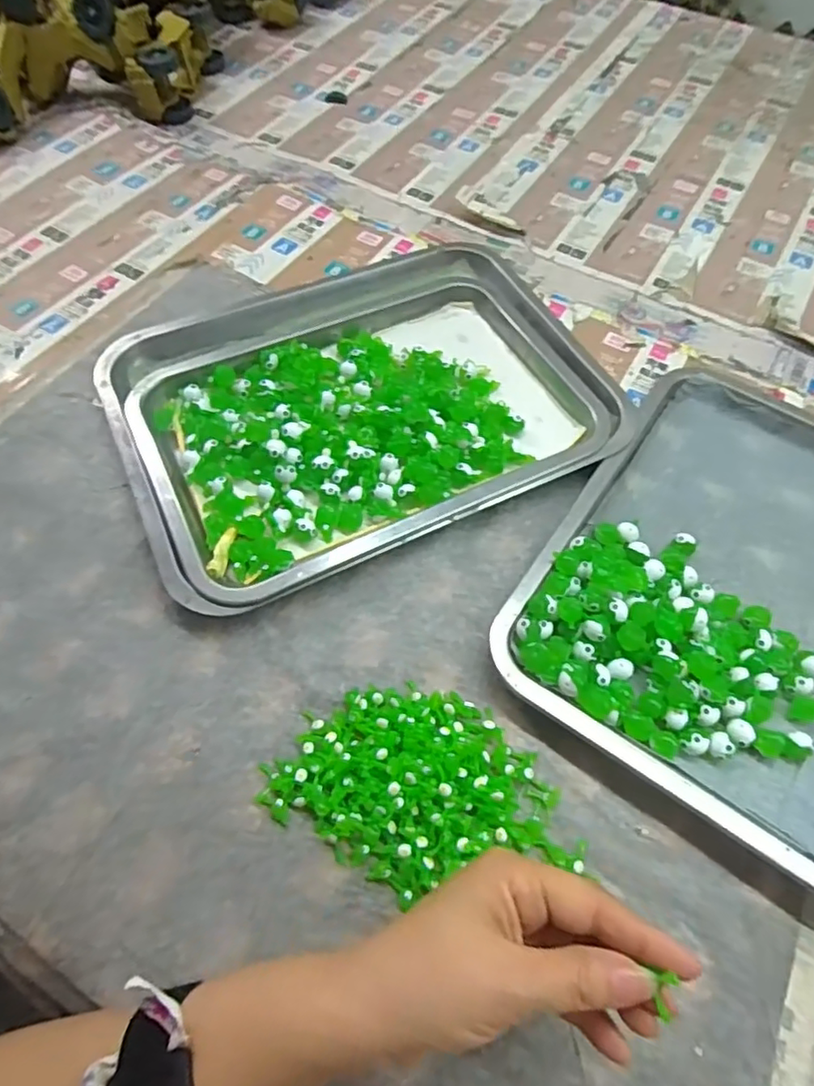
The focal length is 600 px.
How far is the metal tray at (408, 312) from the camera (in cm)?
45.8
